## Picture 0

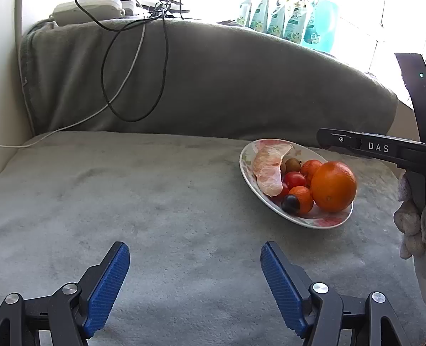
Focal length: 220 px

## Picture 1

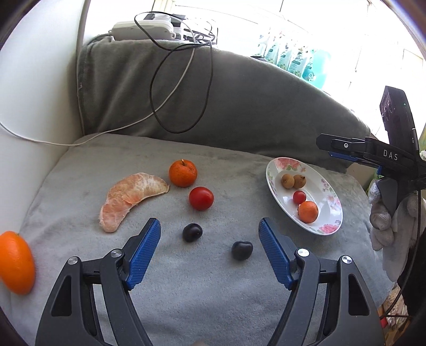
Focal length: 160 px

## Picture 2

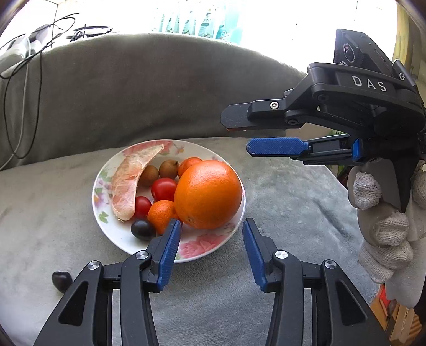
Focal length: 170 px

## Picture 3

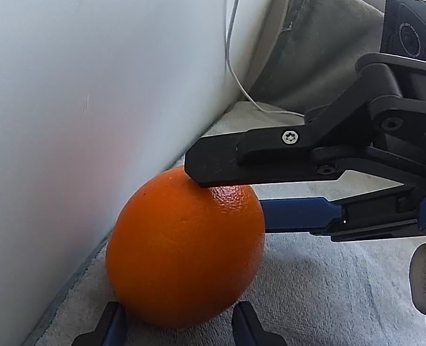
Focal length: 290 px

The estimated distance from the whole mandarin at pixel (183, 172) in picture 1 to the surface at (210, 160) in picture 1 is 3 in.
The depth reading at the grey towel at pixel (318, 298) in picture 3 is 6 in.
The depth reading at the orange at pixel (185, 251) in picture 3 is 3 in.
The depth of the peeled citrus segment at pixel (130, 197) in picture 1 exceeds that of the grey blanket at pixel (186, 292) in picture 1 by 2 in.
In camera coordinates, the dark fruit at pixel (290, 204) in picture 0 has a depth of 9 in.
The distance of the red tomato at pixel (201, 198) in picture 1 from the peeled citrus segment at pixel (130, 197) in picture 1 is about 4 in.
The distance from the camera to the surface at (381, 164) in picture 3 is 3 in.
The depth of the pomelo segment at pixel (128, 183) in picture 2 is 7 in.
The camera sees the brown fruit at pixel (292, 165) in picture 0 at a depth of 12 in.
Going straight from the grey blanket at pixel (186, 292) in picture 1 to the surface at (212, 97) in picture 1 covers 12 in.
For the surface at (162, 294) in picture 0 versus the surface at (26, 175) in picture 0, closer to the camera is the surface at (162, 294) in picture 0.
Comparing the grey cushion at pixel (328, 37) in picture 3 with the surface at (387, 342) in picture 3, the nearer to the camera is the surface at (387, 342) in picture 3.
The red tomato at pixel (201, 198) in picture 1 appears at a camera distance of 8 in.
